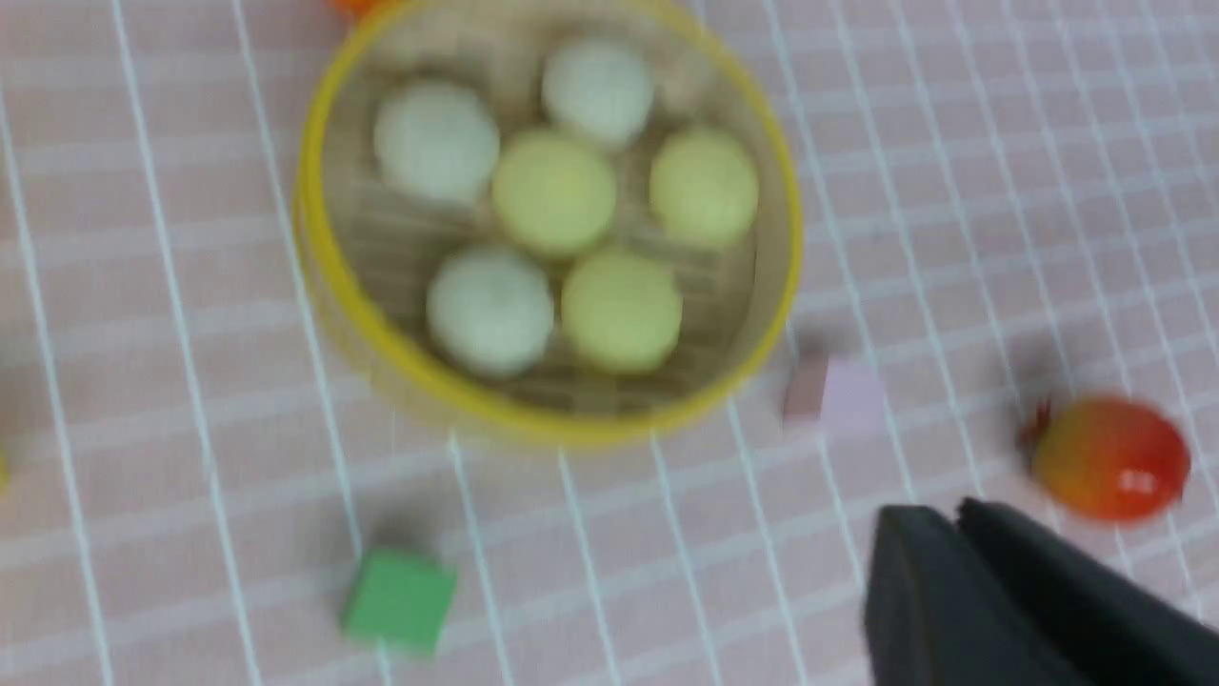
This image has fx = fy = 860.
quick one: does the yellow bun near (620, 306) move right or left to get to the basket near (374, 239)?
left
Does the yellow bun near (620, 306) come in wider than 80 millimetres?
Nope.
